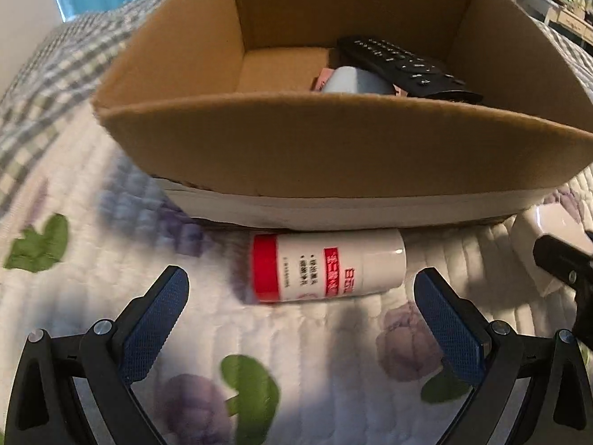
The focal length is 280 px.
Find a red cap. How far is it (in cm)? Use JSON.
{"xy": [264, 273], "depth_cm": 12.2}
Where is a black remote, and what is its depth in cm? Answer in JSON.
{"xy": [421, 77], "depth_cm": 12.3}
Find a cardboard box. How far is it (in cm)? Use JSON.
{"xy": [207, 99], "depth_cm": 6.0}
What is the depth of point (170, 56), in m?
0.10
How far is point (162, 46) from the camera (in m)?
0.10
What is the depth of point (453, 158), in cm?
7.7
